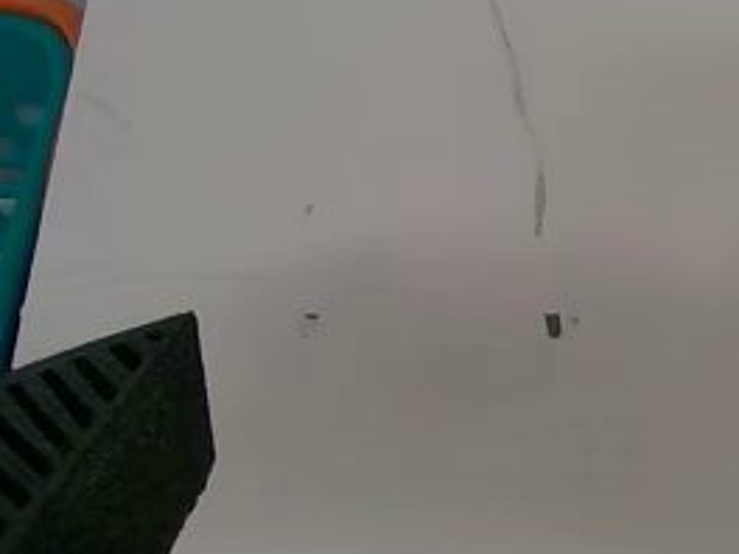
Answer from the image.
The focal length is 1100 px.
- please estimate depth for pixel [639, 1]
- 30.5 cm
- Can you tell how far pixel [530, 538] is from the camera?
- 23.8 cm
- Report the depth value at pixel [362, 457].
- 25.3 cm
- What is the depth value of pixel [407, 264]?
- 27.6 cm
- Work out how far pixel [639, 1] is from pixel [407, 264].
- 10.5 cm
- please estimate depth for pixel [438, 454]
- 25.1 cm
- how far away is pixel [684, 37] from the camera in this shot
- 29.6 cm
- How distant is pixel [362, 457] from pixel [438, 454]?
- 1.7 cm
